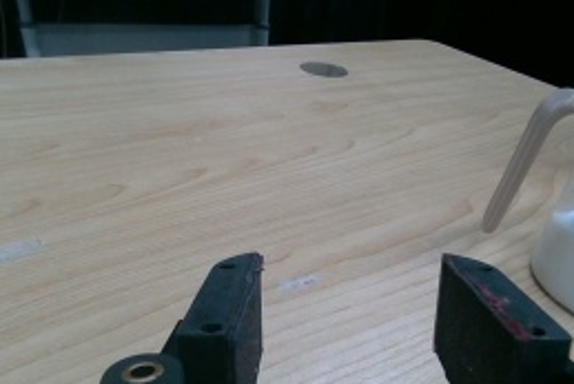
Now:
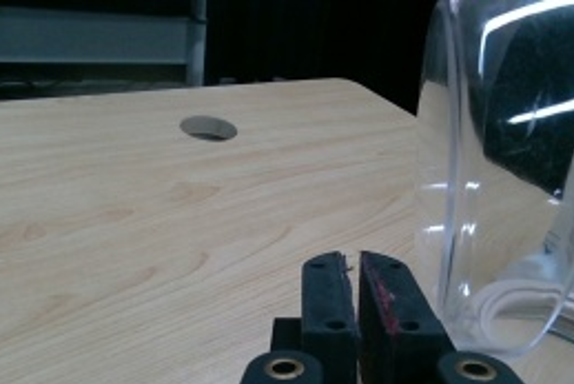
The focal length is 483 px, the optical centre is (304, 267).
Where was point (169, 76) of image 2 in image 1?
hidden
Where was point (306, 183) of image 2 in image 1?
[417, 103]
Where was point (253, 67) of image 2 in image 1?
hidden
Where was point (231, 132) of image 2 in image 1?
[343, 71]
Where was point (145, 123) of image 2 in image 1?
[271, 65]
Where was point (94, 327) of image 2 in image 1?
[284, 177]
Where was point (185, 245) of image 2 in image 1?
[333, 135]
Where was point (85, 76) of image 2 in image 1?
hidden
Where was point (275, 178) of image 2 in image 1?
[390, 100]
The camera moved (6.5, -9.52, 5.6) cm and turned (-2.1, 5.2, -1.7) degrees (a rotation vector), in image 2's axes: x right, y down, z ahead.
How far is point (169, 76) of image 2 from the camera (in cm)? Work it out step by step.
In image 1: hidden, so can't triangulate
Depth by eye ≈ 165.1 cm
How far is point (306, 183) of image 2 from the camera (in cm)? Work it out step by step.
In image 1: (417, 103)
Lens distortion: small
Without the rotation = (417, 103) rotated by (2.1, -5.2, 1.7) degrees = (378, 89)
Disparity in y = 89 - 183 = -94 px
Pixels from centre = 89 - 267 = -178 px
Depth = (focal length · move down - pixels from centre · move ahead) / disparity = (483 · (-9.52) - (-178) · 5.6) / (-94) = (-4598.16 - (-996.8)) / (-94) = -3601.36 / (-94) = 38.3 cm
